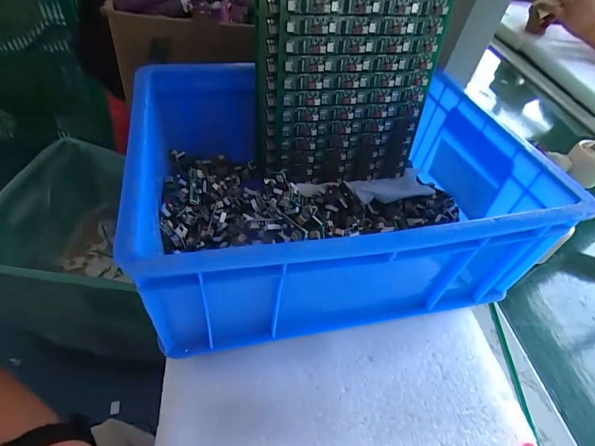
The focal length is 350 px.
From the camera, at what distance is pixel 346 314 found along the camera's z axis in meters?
0.310

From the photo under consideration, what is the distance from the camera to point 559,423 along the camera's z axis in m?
0.309

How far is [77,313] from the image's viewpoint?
805 millimetres

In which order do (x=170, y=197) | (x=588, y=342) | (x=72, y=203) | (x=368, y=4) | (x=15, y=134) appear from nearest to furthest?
(x=368, y=4) < (x=170, y=197) < (x=588, y=342) < (x=72, y=203) < (x=15, y=134)

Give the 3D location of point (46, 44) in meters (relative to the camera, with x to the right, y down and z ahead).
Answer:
(-0.969, -0.686, 1.316)

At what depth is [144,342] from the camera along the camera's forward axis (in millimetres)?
870

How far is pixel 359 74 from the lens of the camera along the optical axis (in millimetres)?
341

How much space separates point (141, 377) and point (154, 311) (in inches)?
35.00

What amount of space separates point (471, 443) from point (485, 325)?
0.135 metres

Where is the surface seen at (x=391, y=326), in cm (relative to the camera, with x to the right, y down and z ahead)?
(8.3, 9.2, 31.6)

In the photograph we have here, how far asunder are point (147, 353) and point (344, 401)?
799mm

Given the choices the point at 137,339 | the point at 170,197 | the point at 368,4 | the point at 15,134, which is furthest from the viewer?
the point at 15,134

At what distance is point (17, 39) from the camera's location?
4.215 ft

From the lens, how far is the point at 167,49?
42.8 cm

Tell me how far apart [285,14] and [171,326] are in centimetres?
26.0

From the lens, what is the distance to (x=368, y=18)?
310 mm

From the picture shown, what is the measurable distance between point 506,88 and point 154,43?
1.039 meters

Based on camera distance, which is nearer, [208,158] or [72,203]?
[208,158]

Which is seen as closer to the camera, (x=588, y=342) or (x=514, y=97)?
(x=588, y=342)

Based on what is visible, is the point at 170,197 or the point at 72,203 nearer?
the point at 170,197

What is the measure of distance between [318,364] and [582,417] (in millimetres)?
245

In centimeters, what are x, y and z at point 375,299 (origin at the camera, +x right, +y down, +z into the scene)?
(6.9, 6.8, 31.5)

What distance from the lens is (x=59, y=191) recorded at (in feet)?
3.430
